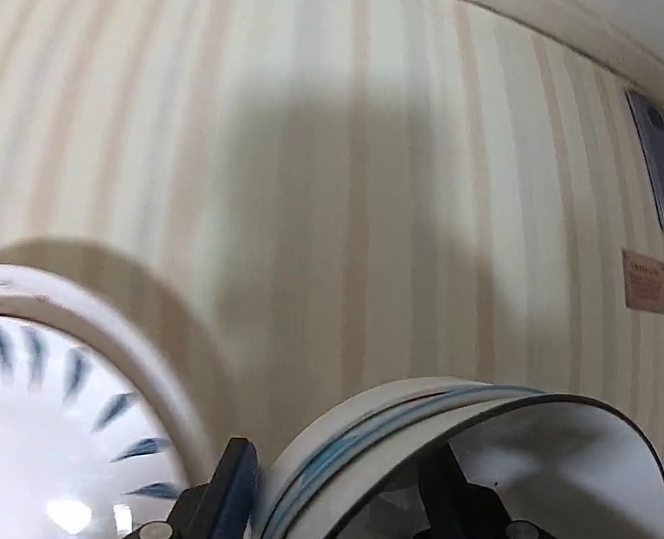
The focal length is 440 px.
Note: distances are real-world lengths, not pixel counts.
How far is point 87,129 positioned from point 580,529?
0.293m

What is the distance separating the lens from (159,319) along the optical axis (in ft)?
0.688

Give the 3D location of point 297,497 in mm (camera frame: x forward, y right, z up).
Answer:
(84, -7, -48)

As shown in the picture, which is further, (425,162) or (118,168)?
(425,162)

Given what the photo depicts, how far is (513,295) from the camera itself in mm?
266

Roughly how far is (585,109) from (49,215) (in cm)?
40.5

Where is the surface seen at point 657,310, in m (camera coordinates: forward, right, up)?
(0.310, 0.285, -0.025)

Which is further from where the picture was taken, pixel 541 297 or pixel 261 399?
pixel 541 297

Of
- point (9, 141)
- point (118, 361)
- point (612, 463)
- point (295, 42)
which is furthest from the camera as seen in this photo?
point (295, 42)

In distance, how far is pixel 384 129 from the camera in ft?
0.858

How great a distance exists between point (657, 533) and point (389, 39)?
0.309 meters

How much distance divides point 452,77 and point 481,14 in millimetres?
90

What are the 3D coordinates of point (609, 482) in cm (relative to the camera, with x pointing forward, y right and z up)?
(9.9, 8.1, -5.9)

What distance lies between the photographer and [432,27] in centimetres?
29.1

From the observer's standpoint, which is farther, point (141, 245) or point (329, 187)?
point (329, 187)

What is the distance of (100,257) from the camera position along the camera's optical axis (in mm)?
207

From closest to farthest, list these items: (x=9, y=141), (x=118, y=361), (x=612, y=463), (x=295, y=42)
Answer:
1. (x=612, y=463)
2. (x=118, y=361)
3. (x=9, y=141)
4. (x=295, y=42)

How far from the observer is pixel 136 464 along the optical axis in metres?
0.163

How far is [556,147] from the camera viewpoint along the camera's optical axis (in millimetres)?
302

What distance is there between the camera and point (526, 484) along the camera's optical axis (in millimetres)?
120

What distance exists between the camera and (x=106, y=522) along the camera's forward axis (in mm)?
159

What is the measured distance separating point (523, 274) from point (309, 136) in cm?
16.0

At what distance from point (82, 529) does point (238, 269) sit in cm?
15.3
